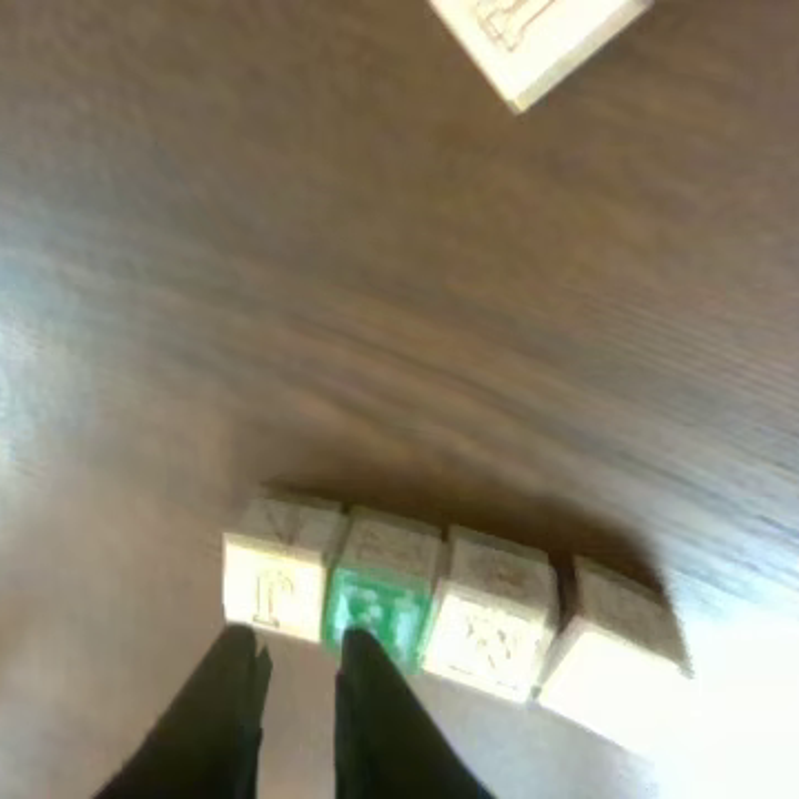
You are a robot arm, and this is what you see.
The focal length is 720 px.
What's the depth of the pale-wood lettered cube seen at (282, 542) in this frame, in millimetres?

211 millimetres

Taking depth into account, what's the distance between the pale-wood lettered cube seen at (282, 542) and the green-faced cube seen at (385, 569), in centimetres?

3.0 centimetres

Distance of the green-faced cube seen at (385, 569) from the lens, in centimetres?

20.6 centimetres

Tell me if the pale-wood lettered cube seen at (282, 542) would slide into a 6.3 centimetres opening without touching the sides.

yes

